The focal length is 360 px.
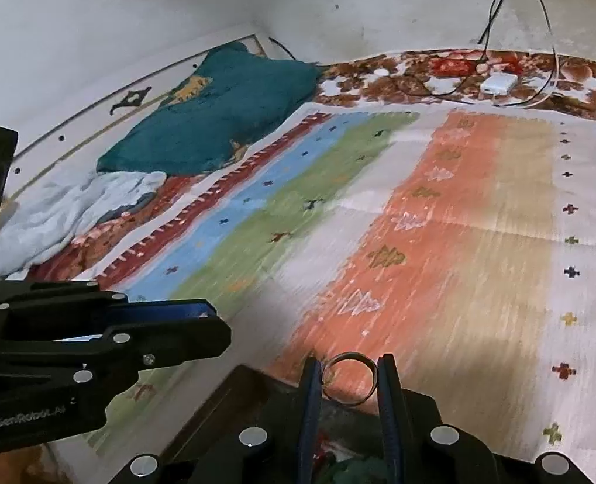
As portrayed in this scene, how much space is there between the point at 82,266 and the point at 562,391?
0.663 meters

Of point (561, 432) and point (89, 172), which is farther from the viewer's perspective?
point (89, 172)

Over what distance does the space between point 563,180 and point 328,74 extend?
84.7 cm

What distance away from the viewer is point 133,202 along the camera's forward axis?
701mm

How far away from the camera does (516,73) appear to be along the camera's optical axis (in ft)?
2.482

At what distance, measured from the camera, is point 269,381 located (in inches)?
8.30

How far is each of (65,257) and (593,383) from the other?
2.536ft

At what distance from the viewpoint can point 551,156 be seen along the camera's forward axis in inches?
17.73

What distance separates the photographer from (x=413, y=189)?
1.524ft

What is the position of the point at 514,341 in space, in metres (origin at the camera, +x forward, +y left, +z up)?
(0.238, -0.170, -0.076)

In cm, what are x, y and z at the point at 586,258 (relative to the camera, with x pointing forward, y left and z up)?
(27.4, -28.6, -0.8)

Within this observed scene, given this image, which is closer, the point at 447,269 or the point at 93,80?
the point at 447,269

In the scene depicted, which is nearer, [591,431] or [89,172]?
[591,431]

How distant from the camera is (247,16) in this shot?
3.865 ft

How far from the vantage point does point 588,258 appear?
0.897 ft

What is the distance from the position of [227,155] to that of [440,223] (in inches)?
19.30

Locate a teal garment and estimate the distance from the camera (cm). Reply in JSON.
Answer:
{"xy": [215, 117], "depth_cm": 80.3}

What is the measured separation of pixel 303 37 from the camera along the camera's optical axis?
3.866 feet

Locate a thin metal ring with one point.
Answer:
(351,379)
